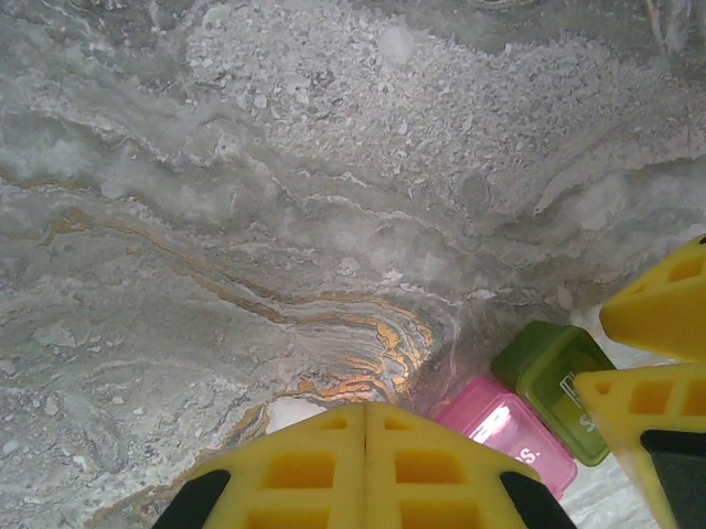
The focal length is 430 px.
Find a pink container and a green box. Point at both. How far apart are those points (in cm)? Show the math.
Pink container: at (489, 413), depth ≈ 13.0 cm
Green box: at (537, 366), depth ≈ 13.1 cm
Difference across the image ≈ 2.1 cm
Depth difference = 13.1 - 13.0 = 0.1 cm
Total distance = sqrt(difference across the image^2 + depth difference^2) = sqrt(2.1^2 + 0.1^2) = 2.1 cm
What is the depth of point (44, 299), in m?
0.125
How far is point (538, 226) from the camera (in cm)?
15.3
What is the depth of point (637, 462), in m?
0.096
